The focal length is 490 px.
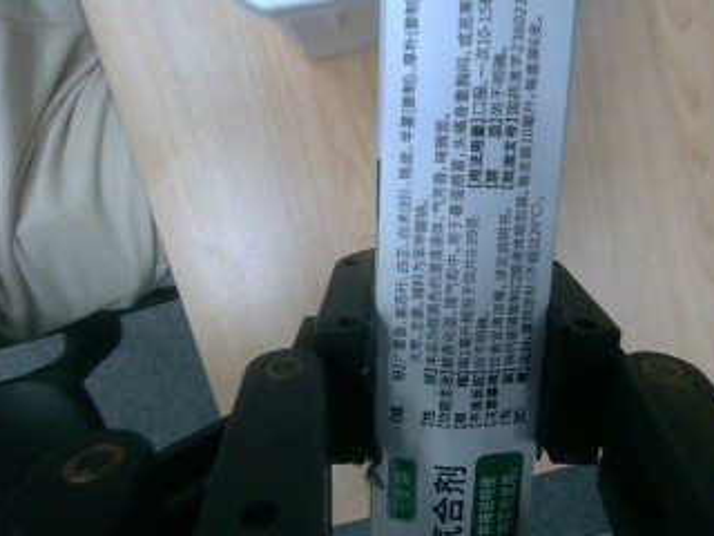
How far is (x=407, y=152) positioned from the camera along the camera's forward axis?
0.07m

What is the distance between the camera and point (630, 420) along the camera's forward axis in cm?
6.6

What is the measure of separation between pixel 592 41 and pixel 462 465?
0.964ft

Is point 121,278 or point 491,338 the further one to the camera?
point 121,278

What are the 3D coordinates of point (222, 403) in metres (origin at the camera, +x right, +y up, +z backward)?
(-0.090, -0.091, -0.335)

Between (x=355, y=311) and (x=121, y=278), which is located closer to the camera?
(x=355, y=311)

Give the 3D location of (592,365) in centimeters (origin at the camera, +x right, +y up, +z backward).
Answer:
(3.7, -1.5, -7.4)

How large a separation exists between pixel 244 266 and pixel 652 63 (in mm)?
286

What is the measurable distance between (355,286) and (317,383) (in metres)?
0.03

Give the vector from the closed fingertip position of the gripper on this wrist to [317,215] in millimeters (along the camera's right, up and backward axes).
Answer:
(-42, 39, -198)

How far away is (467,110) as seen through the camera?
0.238 ft

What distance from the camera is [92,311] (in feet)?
1.32

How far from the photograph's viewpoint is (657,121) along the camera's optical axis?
292 mm

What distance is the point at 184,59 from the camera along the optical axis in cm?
29.5

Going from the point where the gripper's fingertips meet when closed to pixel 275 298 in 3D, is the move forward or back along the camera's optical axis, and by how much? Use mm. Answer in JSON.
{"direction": "forward", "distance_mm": 209}

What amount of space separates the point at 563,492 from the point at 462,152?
118.6 centimetres

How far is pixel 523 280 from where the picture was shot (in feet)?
0.26

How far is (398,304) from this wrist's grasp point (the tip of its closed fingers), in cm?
3.3

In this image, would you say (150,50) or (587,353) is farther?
(150,50)

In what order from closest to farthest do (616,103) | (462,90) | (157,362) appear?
(462,90) → (616,103) → (157,362)

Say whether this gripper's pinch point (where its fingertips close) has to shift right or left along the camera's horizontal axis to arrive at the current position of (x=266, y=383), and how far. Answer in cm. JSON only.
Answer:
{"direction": "left", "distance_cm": 3.1}

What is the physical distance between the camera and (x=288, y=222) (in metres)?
0.31

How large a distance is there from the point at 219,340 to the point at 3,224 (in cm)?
16.3

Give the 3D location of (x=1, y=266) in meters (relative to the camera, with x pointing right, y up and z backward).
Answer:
(-0.245, 0.001, -0.354)

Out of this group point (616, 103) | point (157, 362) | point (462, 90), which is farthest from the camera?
point (157, 362)

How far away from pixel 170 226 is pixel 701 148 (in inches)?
13.49

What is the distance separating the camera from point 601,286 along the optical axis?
31.3cm
